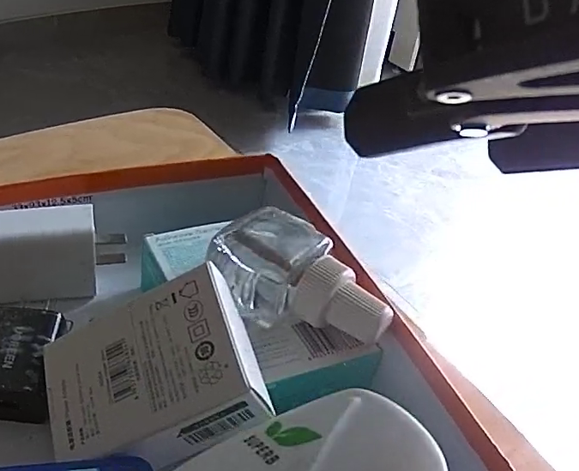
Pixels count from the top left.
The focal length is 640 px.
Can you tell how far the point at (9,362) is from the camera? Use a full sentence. The point at (9,362) sits 0.237 meters from the camera.
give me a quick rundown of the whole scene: An open container with an orange rim sits on a light wooden surface, holding a jumble of small items such as cartons, a clear bottle, a white plug adapter and a white item with a green leaf print. Black gripper parts reach in from the top right. Behind it there's a grey floor and a dark curtain, with strong light coming in on the right.
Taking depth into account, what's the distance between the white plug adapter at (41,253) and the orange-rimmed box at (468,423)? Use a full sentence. Measured point to point, the white plug adapter at (41,253) and the orange-rimmed box at (468,423) are 0.199 meters apart.
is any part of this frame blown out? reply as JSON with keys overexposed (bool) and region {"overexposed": true, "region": "floor on the right side"}
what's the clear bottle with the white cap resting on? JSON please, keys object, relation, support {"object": "clear bottle with white cap", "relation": "on", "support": "teal and white box"}
